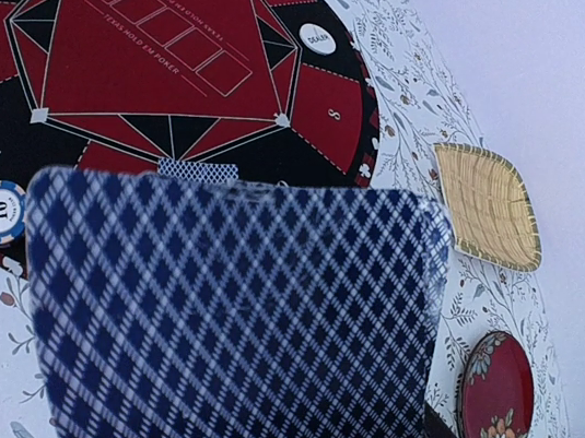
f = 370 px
**Question:** Let me know the depth of the spot at (319,68).
[a] 82.2 centimetres
[b] 37.6 centimetres
[c] 55.6 centimetres
[d] 25.5 centimetres
**Answer:** [b] 37.6 centimetres

**Question:** Compared with the spot at (510,285), is the spot at (326,260) closer to the camera?
[a] Yes
[b] No
**Answer:** [a] Yes

**Question:** Estimate the true distance between the spot at (510,285) and the spot at (448,382).
[a] 18.5 centimetres
[b] 9.7 centimetres
**Answer:** [a] 18.5 centimetres

**Question:** 90 centimetres: is the spot at (578,12) farther than that from the camera?
[a] Yes
[b] No
**Answer:** [b] No

**Question:** The spot at (578,177) is it farther from camera than the spot at (448,382)?
[a] No
[b] Yes
**Answer:** [b] Yes

